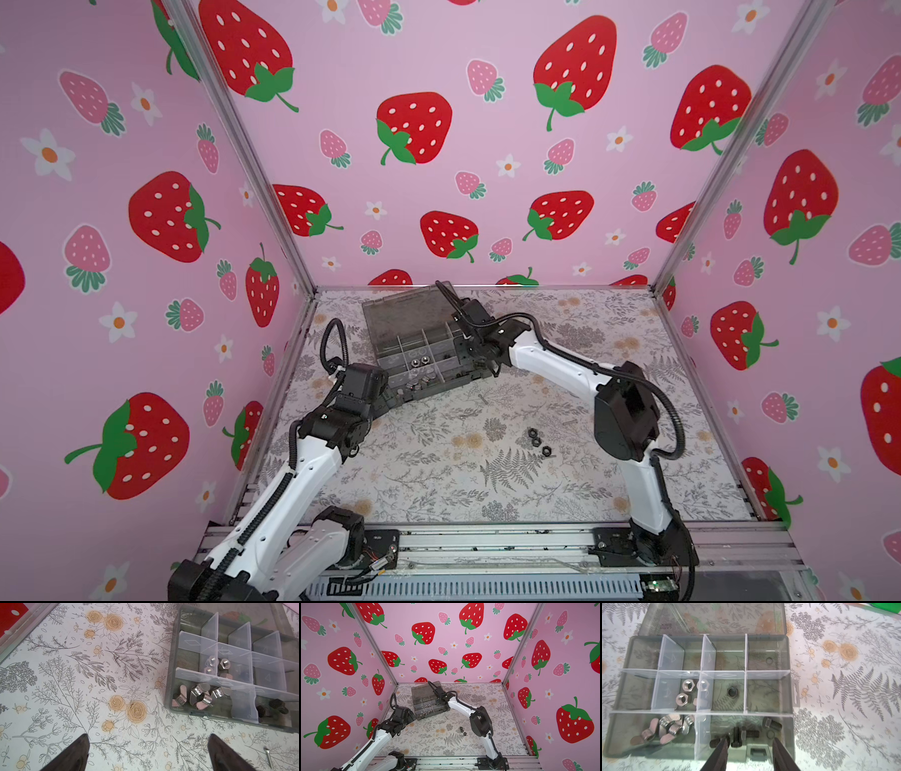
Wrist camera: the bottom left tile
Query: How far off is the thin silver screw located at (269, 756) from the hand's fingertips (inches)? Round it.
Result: Estimated at 12 in.
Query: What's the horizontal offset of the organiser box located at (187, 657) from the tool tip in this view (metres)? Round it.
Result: I'd say 0.08 m to the right.
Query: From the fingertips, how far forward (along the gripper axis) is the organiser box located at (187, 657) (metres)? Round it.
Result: I'd say 0.19 m.
